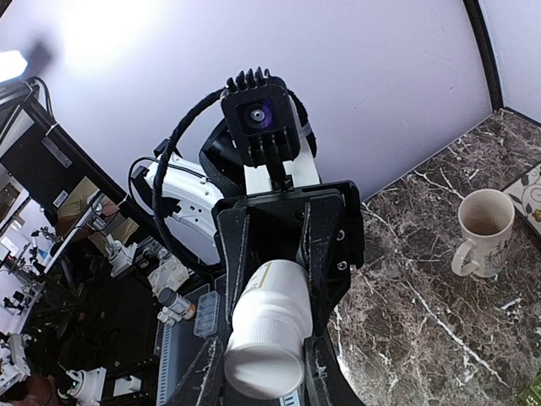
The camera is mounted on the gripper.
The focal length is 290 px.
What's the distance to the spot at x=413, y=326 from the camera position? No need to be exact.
424 mm
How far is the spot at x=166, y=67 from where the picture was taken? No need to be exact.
529 mm
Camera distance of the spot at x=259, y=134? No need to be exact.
156 mm
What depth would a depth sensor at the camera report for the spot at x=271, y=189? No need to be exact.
197 mm
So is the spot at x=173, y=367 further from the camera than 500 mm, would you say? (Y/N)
Y
